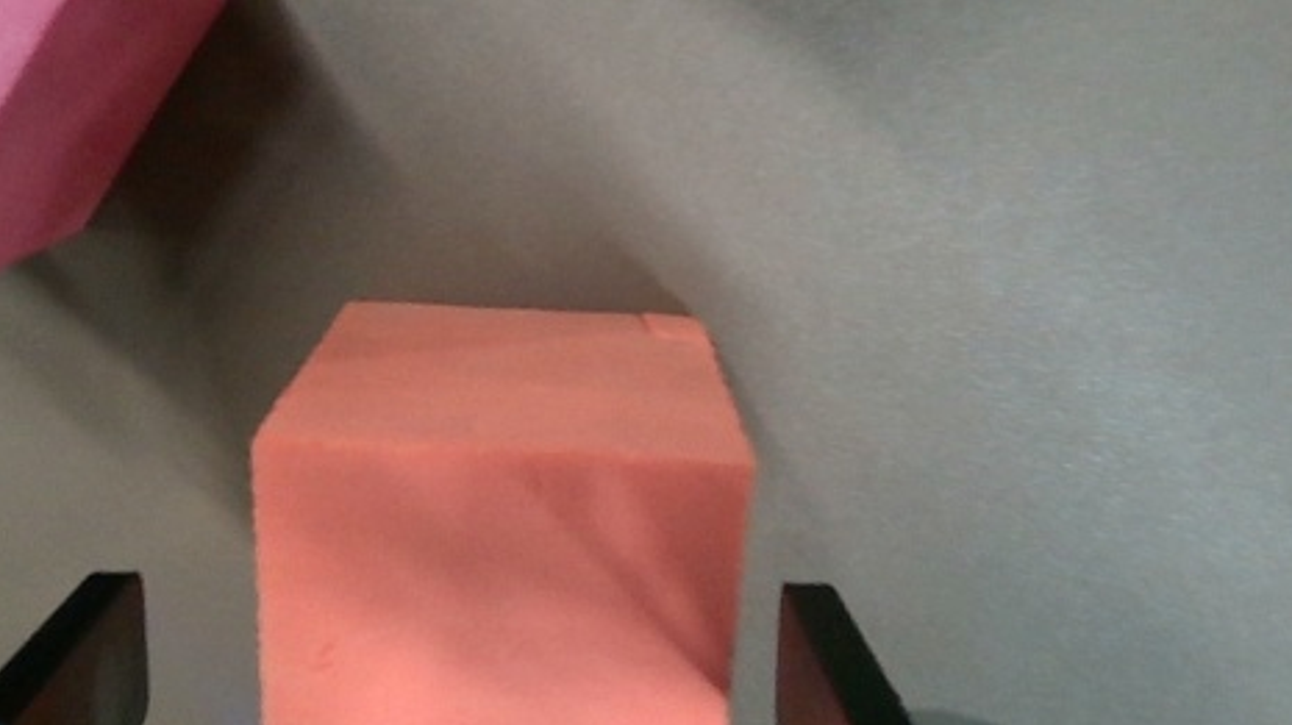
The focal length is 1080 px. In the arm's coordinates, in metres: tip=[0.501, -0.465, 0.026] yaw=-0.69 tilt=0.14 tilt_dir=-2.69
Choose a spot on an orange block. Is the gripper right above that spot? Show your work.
Orange block: pixel (507, 495)
Where the gripper would land: (463, 638)
Error right in the image ≈ 0.009 m
Error up in the image ≈ 0.036 m
Image right, in the arm's axes = (cos(yaw), sin(yaw)) = (cos(-0.69), sin(-0.69)) = (0.771, -0.637)
Image up, in the arm's axes = (-sin(yaw), cos(yaw)) = (0.637, 0.771)
Move = error right * image right + error up * image up = 0.009 * (0.771, -0.637) + 0.036 * (0.637, 0.771) = (0.030, 0.022) m
New position = tip + move = (0.501, -0.465) + (0.030, 0.022) = (0.531, -0.443) m
Length of the move = sqrt(0.030^2 + 0.022^2) = 0.037 m
Lined up (within 0.02 m)? 0.037 >= 0.02, so no
